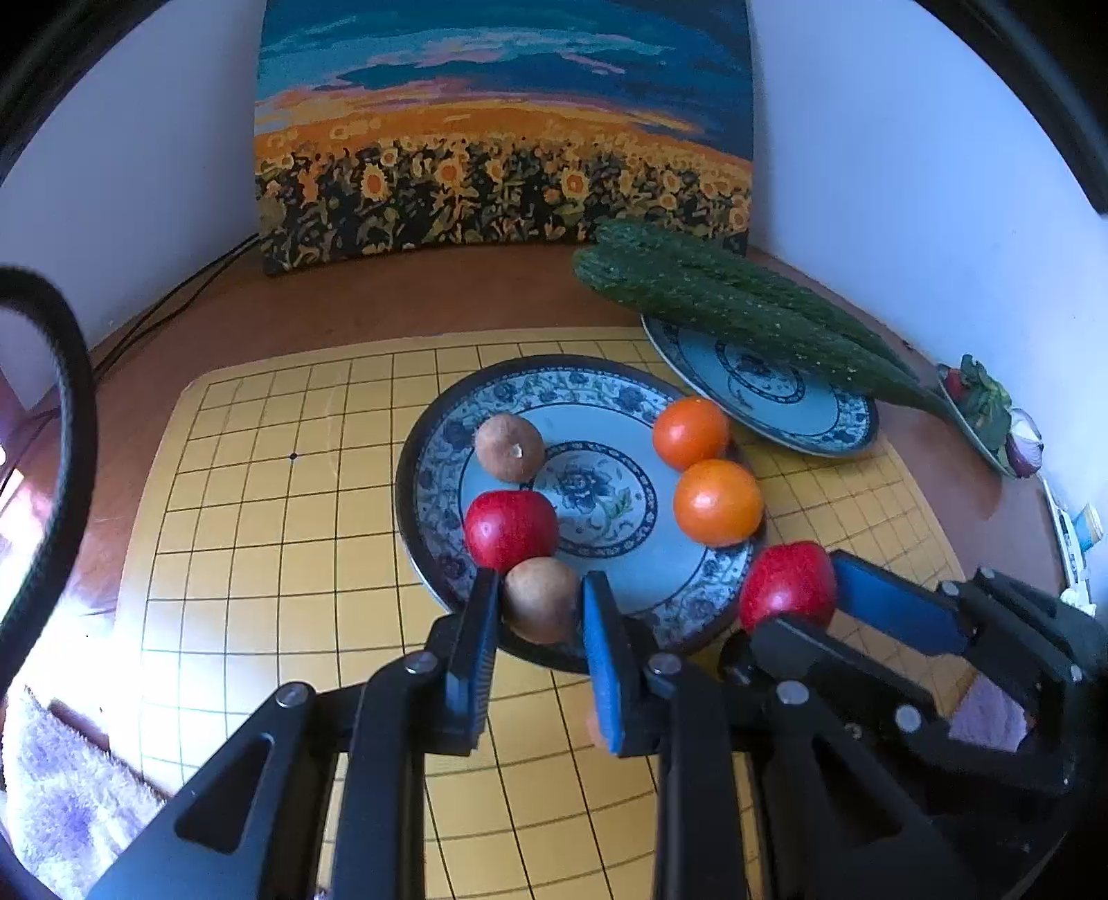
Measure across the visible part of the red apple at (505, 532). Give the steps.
Real size ≈ 2.9 cm
Endpoints: (464, 532), (558, 532)
Apparent size = 558 - 464 = 94 px
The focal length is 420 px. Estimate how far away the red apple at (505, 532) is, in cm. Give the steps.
Depth = focal length · real size / apparent size = 420 · 2.9 / 94 = 13.0 cm
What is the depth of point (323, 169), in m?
0.24
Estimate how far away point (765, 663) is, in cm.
9.1
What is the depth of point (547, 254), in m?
0.32
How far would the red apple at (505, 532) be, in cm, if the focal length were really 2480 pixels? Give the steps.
Depth = focal length · real size / apparent size = 2480 · 2.9 / 94 = 76.5 cm
